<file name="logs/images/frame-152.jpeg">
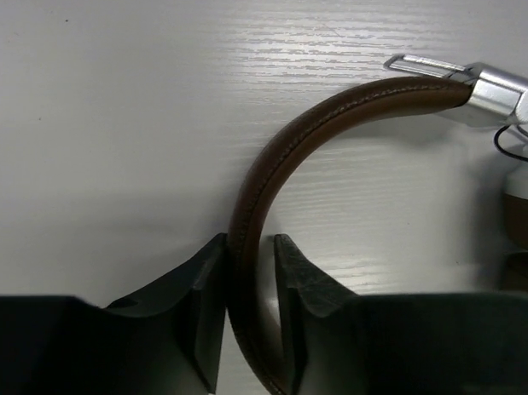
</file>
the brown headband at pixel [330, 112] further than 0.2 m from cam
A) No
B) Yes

A) No

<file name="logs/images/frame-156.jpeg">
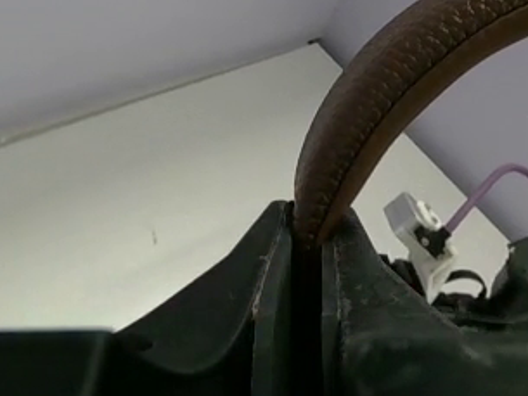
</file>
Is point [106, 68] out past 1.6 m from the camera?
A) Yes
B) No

B) No

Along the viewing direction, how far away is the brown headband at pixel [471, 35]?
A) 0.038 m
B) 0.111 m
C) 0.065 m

B) 0.111 m

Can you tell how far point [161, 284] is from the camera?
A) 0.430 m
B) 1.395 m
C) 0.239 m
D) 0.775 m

D) 0.775 m

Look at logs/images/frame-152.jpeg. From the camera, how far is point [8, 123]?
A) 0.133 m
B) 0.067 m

A) 0.133 m

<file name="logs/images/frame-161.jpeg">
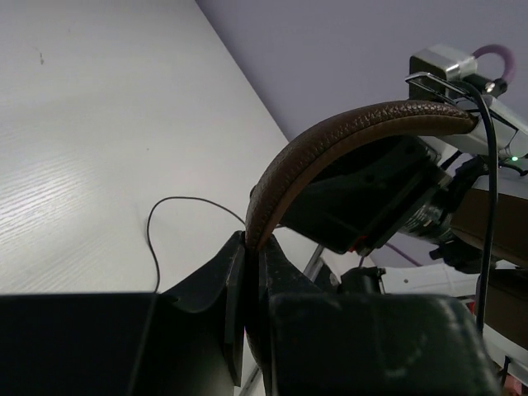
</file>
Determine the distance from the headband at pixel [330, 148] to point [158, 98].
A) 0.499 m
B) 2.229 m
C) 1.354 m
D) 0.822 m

A) 0.499 m

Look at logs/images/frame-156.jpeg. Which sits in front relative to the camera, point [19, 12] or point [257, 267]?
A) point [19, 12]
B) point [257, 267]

B) point [257, 267]

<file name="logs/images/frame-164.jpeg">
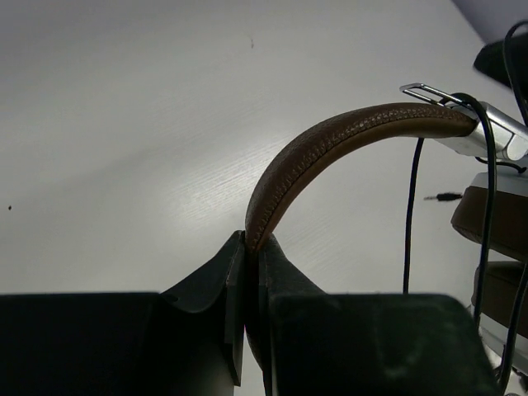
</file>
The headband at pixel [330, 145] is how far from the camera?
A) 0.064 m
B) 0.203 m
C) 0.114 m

C) 0.114 m

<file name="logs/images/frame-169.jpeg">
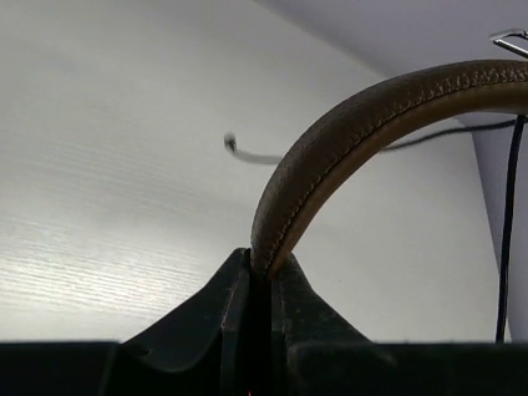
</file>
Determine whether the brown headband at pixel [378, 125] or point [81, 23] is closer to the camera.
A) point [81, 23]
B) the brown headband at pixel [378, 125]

B) the brown headband at pixel [378, 125]

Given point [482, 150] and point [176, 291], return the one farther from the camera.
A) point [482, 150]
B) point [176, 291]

A) point [482, 150]

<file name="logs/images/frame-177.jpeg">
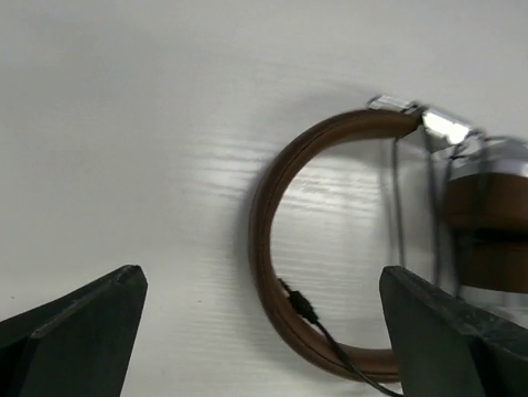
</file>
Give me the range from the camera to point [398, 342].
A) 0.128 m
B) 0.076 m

A) 0.128 m

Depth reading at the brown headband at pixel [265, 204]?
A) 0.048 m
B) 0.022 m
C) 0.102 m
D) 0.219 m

D) 0.219 m

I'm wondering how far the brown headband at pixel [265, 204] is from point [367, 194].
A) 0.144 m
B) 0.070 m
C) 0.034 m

B) 0.070 m

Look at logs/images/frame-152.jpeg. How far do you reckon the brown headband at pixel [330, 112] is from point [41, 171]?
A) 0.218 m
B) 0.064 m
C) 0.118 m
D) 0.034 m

C) 0.118 m

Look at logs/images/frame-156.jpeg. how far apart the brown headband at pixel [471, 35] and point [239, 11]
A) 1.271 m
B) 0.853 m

B) 0.853 m

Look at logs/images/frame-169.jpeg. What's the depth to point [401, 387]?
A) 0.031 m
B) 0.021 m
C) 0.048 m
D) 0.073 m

A) 0.031 m

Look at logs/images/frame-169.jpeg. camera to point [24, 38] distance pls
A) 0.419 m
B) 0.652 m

A) 0.419 m

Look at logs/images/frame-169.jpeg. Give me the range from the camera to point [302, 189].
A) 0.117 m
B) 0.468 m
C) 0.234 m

A) 0.117 m

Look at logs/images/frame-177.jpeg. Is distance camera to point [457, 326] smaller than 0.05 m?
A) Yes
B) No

B) No

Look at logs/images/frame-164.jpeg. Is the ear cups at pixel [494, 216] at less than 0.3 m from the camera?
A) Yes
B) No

A) Yes

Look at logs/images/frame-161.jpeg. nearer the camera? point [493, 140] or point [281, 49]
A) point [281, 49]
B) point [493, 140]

B) point [493, 140]

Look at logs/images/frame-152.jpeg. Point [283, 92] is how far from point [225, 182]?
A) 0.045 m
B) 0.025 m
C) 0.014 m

A) 0.045 m

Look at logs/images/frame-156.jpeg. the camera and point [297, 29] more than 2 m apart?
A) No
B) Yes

A) No

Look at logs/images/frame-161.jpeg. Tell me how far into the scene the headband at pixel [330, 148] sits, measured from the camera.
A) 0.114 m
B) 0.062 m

A) 0.114 m

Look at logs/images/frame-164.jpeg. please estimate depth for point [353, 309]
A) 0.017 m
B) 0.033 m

B) 0.033 m

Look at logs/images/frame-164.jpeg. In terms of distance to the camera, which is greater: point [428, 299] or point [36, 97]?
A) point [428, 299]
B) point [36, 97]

B) point [36, 97]

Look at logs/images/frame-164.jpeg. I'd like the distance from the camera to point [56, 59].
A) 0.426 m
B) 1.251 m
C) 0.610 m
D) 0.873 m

A) 0.426 m

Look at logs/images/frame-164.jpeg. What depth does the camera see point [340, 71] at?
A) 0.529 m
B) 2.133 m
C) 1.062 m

A) 0.529 m

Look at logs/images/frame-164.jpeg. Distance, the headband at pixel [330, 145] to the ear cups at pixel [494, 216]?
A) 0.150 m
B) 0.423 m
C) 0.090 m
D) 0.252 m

C) 0.090 m

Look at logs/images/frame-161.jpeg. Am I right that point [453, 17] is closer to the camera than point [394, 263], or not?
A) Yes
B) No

A) Yes

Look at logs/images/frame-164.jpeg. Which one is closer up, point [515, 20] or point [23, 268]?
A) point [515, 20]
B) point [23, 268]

B) point [23, 268]

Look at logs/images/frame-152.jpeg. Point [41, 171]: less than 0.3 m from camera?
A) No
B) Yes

B) Yes

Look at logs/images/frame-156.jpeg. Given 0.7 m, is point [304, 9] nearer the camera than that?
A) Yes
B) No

B) No

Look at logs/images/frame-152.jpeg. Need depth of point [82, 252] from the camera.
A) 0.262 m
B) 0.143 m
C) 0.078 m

B) 0.143 m

